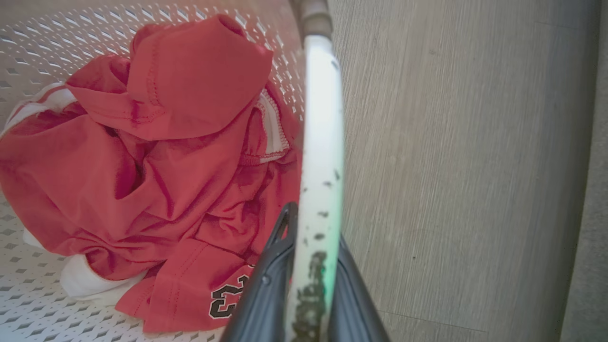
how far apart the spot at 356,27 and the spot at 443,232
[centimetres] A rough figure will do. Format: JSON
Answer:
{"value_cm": 22}
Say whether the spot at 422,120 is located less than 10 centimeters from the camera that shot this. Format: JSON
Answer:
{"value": false}
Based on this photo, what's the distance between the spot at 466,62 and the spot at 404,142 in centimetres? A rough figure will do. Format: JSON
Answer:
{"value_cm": 10}
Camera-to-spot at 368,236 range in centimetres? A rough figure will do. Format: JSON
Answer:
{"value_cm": 22}
